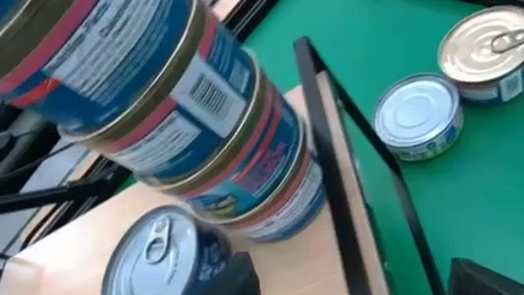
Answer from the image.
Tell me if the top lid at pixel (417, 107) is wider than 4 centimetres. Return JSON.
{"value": true}
